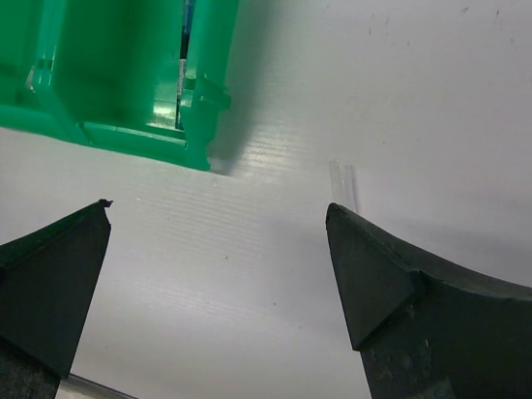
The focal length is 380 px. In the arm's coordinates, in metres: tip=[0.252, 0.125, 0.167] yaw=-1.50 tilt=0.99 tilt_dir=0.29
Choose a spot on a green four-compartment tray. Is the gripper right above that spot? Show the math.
Green four-compartment tray: at (58, 30)
Going straight down, the gripper lands at: (288, 203)
Gap right in the image ≈ -0.145 m
Gap up in the image ≈ 0.123 m
Image right, in the arm's axes = (cos(yaw), sin(yaw)) = (cos(-1.50), sin(-1.50)) = (0.071, -0.997)
Image up, in the arm's axes = (-sin(yaw), cos(yaw)) = (0.997, 0.071)
Move = gap right · image right + gap up · image up = -0.145 · (0.071, -0.997) + 0.123 · (0.997, 0.071) = (0.112, 0.153) m
Target = tip + move = (0.252, 0.125) + (0.112, 0.153) = (0.364, 0.278) m
Distance to move = √(0.112² + 0.153²) = 0.190 m
Lined up (within 0.02 m)? 0.190 ≥ 0.02, so no
